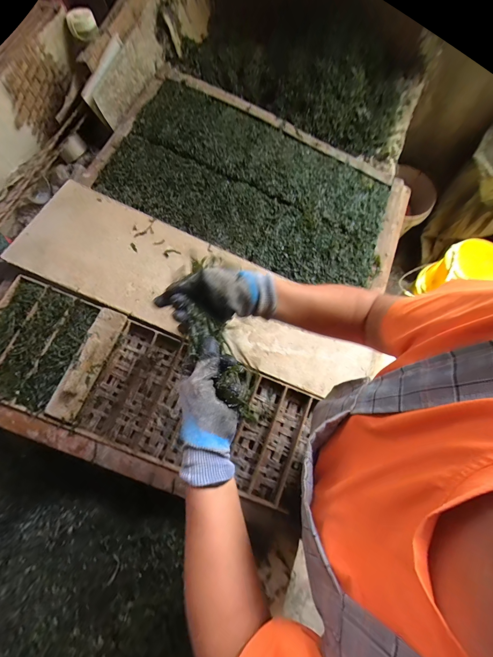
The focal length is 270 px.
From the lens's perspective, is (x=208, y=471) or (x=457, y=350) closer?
(x=457, y=350)

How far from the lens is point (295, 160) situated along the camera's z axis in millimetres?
730

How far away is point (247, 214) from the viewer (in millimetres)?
676

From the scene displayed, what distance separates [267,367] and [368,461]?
0.35 m

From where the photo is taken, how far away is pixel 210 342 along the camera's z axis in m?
0.36

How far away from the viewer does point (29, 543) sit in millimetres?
511

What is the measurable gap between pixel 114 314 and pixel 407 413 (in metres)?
0.52

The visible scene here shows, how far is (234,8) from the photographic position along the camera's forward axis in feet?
2.97

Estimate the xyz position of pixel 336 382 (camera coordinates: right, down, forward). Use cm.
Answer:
(20.0, 12.1, 60.2)

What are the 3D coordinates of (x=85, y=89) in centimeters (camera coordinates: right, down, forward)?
(-39.3, -58.3, 65.6)

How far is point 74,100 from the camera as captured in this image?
2.183ft

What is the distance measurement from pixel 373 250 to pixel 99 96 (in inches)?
31.59

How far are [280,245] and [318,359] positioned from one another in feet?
0.97

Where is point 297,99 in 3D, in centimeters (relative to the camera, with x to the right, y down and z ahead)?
(15.1, -68.2, 80.2)

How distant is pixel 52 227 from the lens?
1.872ft

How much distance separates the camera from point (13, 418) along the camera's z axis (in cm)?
49.5

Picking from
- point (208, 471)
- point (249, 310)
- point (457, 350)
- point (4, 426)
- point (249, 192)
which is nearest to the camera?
point (457, 350)

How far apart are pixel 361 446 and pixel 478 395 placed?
0.11 metres

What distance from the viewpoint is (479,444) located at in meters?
0.17

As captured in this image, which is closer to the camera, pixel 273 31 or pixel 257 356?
pixel 257 356

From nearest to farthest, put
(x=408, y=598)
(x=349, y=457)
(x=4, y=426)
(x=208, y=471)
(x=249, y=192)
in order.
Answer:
1. (x=408, y=598)
2. (x=349, y=457)
3. (x=208, y=471)
4. (x=4, y=426)
5. (x=249, y=192)

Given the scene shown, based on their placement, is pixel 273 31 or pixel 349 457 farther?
pixel 273 31

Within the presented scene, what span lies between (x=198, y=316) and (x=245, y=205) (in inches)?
16.54
